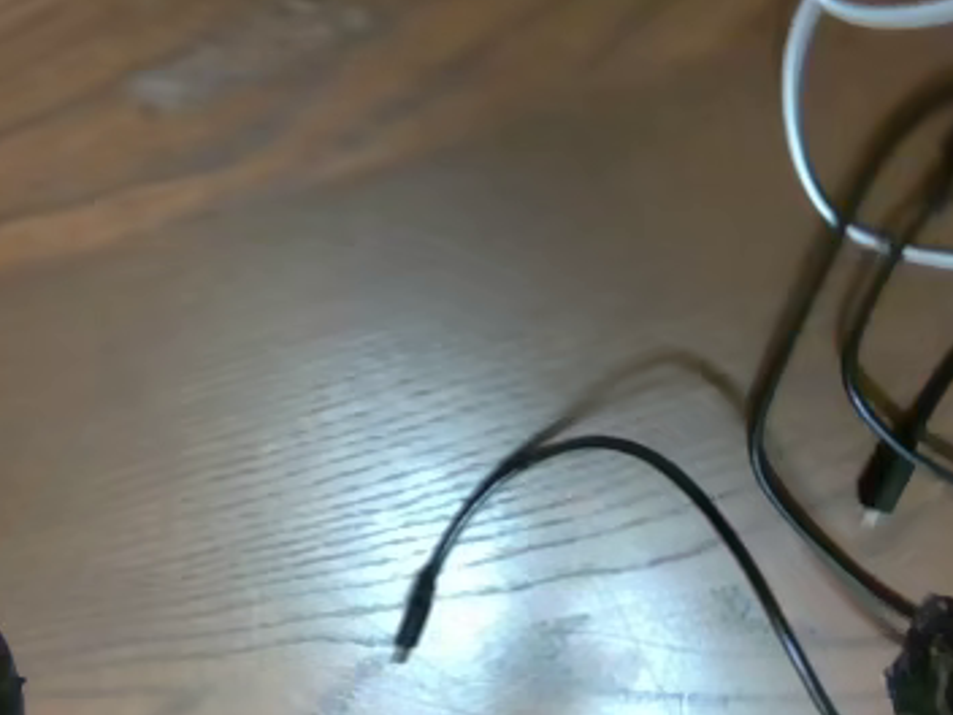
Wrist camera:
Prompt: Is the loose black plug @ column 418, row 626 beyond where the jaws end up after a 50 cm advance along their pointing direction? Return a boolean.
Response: false

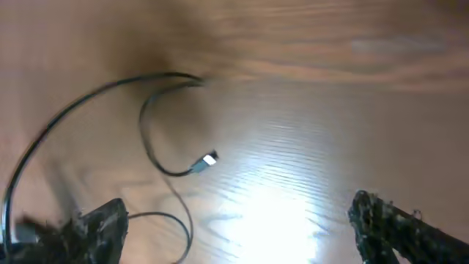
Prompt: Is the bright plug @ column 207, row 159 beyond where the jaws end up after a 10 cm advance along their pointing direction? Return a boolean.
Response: true

